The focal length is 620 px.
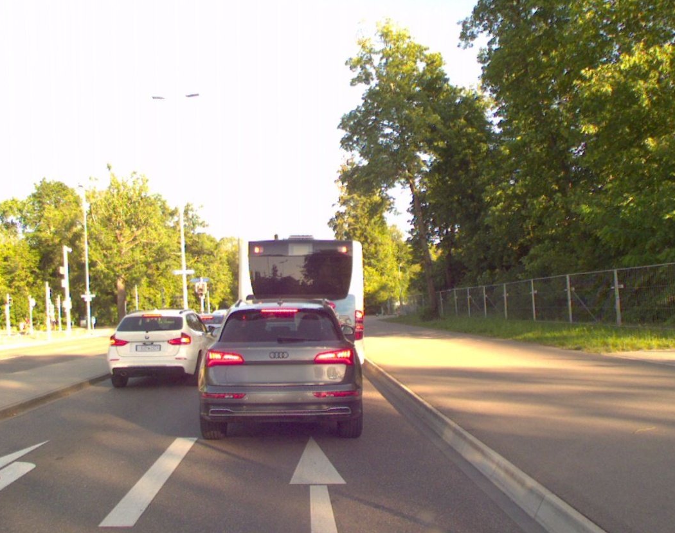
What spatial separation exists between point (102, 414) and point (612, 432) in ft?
22.0

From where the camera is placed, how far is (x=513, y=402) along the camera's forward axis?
8174 mm

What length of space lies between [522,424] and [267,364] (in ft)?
9.31

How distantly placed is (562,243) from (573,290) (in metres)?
2.46

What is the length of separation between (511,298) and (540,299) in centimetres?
558

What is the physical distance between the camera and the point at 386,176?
38.2 metres

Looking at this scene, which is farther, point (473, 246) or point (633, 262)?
point (473, 246)

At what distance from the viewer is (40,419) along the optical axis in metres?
8.32

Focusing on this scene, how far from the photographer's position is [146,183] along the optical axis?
2721 inches

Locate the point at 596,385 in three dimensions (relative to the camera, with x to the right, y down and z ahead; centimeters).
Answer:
(377, 176, 945)

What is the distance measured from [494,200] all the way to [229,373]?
1259 inches

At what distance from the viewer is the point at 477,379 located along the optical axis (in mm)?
10708

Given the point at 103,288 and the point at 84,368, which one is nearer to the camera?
the point at 84,368

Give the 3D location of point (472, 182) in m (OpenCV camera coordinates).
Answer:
(8.29, -5.15, 40.47)

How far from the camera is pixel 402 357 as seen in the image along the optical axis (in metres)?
15.9

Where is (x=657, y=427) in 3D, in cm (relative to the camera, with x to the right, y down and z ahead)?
(317, 160, 641)

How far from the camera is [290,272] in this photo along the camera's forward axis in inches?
490

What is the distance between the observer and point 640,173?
20.9m

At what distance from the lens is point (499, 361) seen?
44.6ft

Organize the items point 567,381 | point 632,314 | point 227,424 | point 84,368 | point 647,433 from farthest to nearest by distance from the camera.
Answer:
1. point 632,314
2. point 84,368
3. point 567,381
4. point 227,424
5. point 647,433

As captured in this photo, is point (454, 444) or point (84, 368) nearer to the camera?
point (454, 444)

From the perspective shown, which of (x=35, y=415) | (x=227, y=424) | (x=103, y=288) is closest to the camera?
(x=227, y=424)

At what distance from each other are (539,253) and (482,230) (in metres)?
7.85
